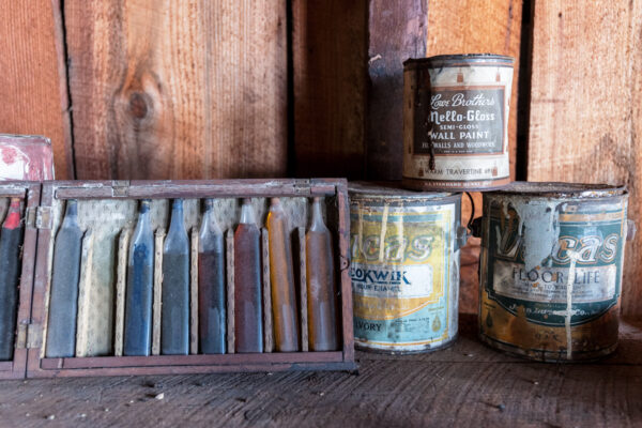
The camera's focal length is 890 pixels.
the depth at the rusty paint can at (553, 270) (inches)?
about 33.1 in
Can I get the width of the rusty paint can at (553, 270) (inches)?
about 5.2 in
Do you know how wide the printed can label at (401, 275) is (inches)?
about 3.8 in
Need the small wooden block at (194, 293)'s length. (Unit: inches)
about 4.5 in
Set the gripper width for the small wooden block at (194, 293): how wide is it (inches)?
about 0.3 in
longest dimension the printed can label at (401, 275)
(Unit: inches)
about 5.4 in
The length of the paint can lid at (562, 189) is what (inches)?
about 5.3 in
